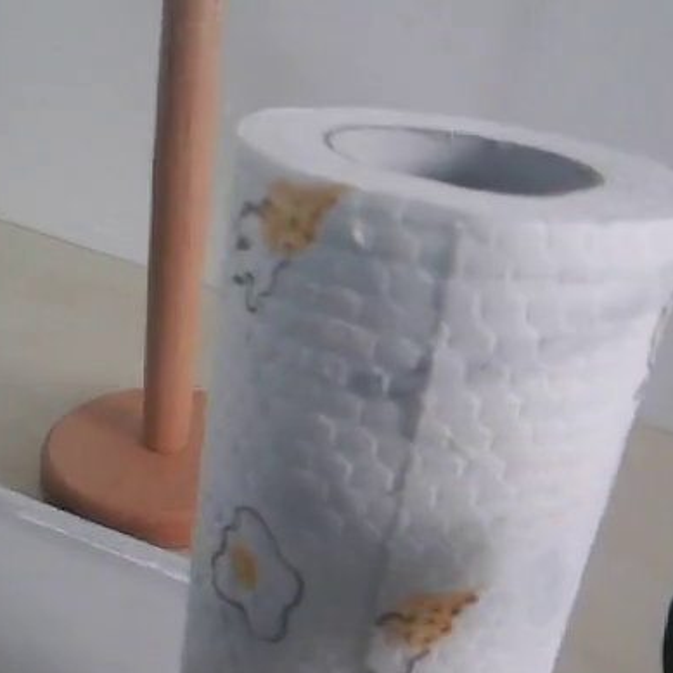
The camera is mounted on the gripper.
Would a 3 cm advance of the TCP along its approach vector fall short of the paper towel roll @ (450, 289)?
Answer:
No
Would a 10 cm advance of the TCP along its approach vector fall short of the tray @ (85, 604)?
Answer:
Yes
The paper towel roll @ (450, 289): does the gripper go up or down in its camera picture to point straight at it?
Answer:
Up
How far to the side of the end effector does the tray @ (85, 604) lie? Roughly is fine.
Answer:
11 cm left
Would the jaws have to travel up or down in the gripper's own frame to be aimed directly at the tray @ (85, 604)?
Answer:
Down
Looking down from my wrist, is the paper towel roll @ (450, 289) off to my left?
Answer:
No
